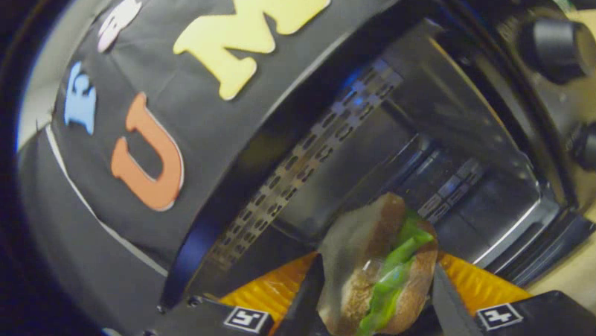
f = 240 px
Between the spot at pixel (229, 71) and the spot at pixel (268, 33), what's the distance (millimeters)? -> Approximately 130 millimeters.
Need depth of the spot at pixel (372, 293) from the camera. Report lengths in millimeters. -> 94 millimeters, roughly.
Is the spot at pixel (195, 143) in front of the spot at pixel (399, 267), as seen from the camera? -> no
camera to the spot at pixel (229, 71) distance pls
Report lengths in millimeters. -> The depth is 497 millimeters.
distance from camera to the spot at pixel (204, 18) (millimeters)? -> 465 millimeters or so.
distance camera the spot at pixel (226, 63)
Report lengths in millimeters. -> About 492 millimeters from the camera.
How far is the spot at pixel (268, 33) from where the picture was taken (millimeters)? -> I'd say 454 millimeters.
